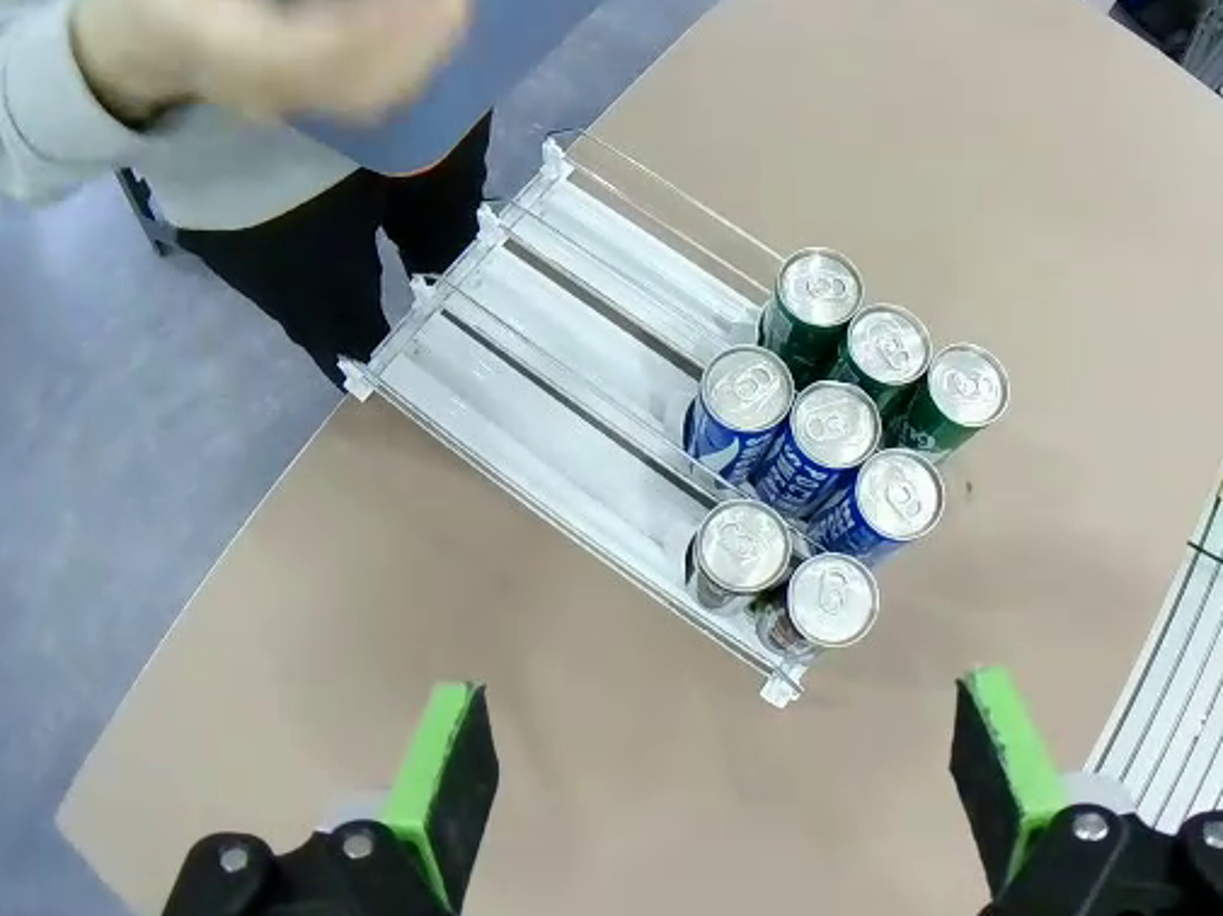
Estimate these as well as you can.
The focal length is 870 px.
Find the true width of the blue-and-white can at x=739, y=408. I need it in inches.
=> 1.9 inches
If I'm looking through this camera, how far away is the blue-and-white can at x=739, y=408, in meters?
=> 0.478 meters
